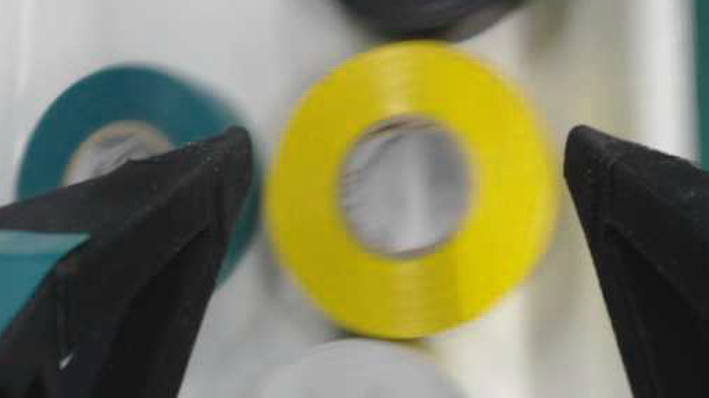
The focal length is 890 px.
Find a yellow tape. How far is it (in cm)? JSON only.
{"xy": [377, 294], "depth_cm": 21.6}
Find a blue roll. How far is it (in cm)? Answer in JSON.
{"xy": [123, 113], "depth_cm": 24.9}
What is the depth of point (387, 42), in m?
0.24
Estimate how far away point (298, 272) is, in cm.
22.4
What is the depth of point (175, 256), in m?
0.14
